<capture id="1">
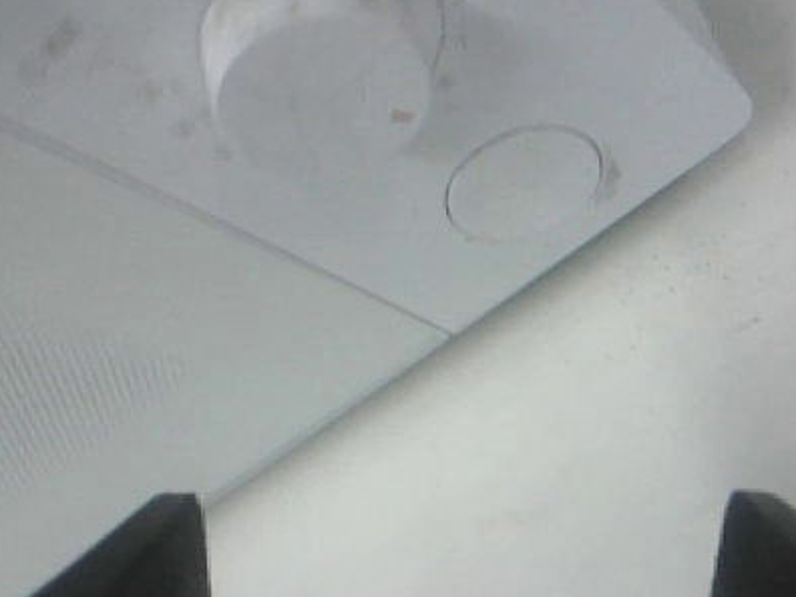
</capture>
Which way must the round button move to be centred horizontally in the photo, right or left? left
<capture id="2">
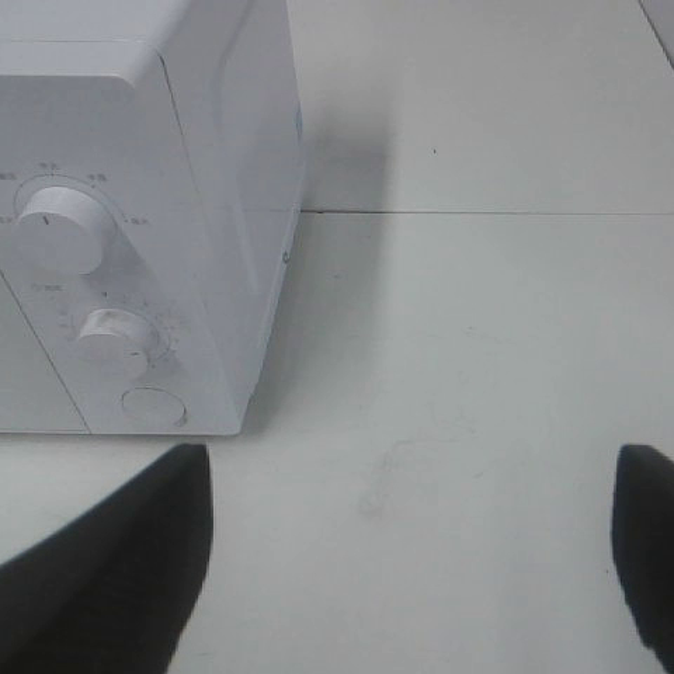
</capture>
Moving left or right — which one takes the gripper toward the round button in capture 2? left
